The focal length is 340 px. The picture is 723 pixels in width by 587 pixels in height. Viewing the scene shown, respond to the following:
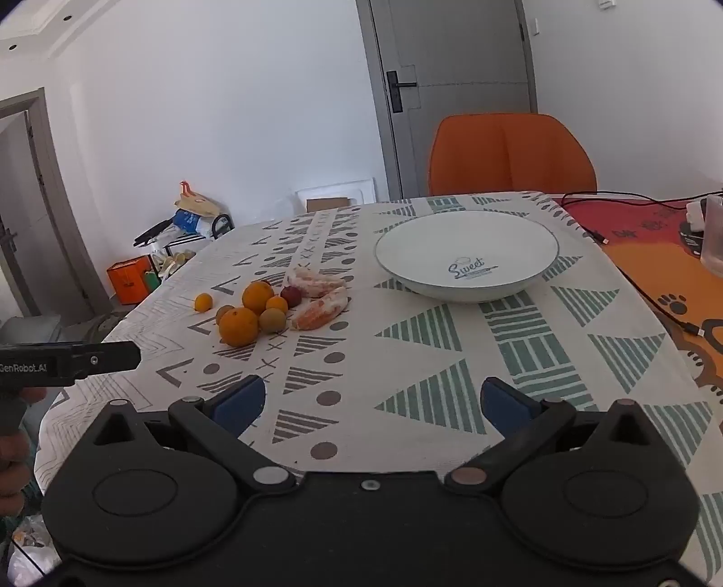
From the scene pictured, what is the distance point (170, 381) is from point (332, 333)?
0.577ft

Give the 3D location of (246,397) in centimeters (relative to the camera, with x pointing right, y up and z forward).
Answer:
(-4.4, -3.5, 10.9)

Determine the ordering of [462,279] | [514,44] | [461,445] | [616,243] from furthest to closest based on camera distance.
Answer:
[514,44] > [616,243] > [462,279] > [461,445]

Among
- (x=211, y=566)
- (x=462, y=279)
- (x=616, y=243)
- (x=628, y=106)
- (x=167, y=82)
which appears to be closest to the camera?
(x=211, y=566)

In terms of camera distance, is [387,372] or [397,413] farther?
[387,372]

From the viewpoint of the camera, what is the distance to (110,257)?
2.186 m

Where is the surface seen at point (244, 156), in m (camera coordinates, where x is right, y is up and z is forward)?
(-0.751, 0.839, 1.771)

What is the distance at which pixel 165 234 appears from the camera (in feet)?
6.046

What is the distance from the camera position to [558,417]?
72 mm

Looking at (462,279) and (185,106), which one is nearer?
(462,279)

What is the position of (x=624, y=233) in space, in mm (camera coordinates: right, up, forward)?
(402, 103, 416)

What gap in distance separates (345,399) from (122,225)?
2.681m

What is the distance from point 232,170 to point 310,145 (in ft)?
1.699

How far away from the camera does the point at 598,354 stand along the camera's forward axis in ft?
0.755

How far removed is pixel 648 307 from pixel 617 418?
274 mm

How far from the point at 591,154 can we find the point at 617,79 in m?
0.384

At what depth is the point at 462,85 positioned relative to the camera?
4.832 feet

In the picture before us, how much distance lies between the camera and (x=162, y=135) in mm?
1686

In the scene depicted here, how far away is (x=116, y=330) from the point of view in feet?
1.307

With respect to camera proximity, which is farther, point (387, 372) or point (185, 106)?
point (185, 106)

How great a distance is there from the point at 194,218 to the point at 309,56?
3.781 feet

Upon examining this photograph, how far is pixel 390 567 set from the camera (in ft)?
0.115

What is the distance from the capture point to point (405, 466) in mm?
190
